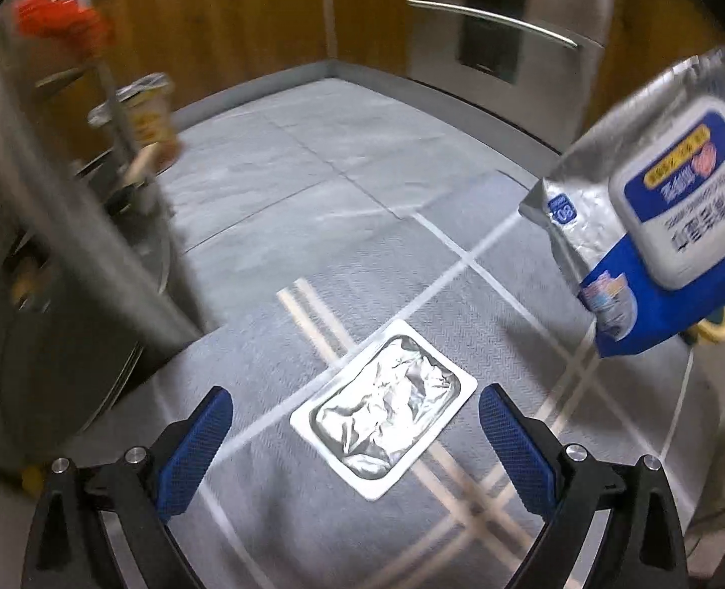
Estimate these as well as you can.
Which one is more in the foreground, the foil tray located at [382, 418] or the spot at [499, 264]?
A. the foil tray located at [382, 418]
B. the spot at [499, 264]
A
Measure how much further back the spot at [105, 397] is relative to the spot at [257, 520].
A. 3.7 centimetres
B. 6.3 centimetres
A
The mat located at [267, 503] vs the spot at [441, 173]: is the first one farther from the camera?
A. Yes
B. No
B
Estimate how far from the lens the spot at [112, 253] is.
A. 12.5 centimetres
B. 6.6 centimetres
A
What distance is there between the spot at [441, 173] and the mat located at [267, 503]?
A. 117.5 centimetres
B. 72.6 centimetres
C. 190.2 centimetres
B
depth of the spot at [397, 235]
A. 24.4 centimetres
B. 13.7 centimetres
A
What depth would a depth sensor at the camera report for the spot at [405, 332]?
A. 38.4 centimetres
B. 74.7 centimetres
C. 19.7 centimetres
D. 10.1 centimetres
C
